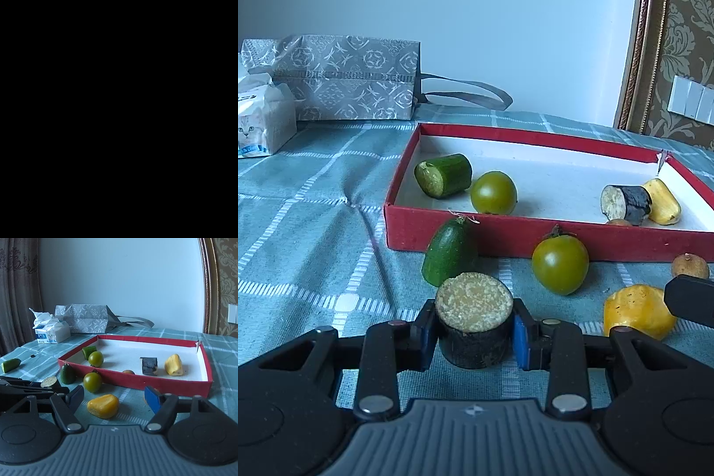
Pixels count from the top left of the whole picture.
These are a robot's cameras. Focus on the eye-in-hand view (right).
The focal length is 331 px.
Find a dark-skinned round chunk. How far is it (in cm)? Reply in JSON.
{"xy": [474, 322], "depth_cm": 12.7}
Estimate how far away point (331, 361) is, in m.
0.083
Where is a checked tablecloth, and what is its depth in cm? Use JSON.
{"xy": [270, 243], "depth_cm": 20.7}
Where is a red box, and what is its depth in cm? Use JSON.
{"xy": [609, 247], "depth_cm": 21.8}
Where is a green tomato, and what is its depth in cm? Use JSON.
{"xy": [494, 193], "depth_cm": 24.1}
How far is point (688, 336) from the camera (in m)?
0.171
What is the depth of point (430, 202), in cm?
27.1
